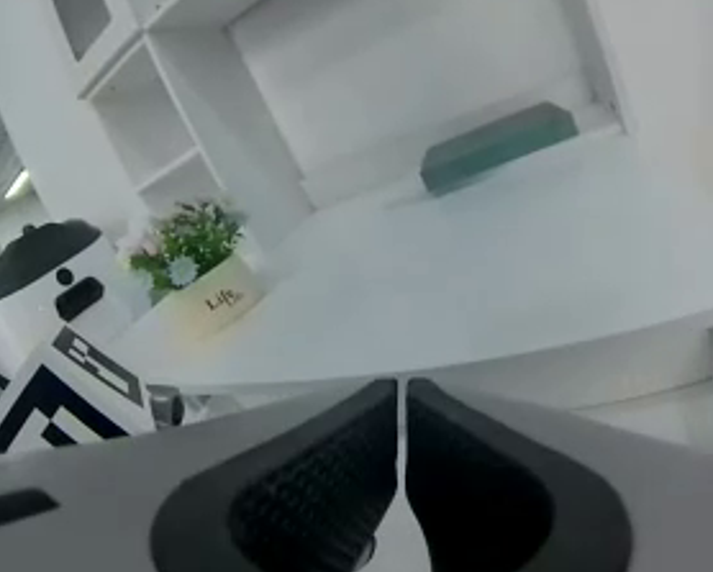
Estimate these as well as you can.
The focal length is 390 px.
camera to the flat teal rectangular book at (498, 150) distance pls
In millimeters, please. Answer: 530 millimeters
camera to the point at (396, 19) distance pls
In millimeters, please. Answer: 642 millimeters
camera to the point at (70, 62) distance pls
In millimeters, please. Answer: 691 millimeters
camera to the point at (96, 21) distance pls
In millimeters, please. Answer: 620 millimeters
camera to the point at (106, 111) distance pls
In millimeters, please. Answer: 773 millimeters
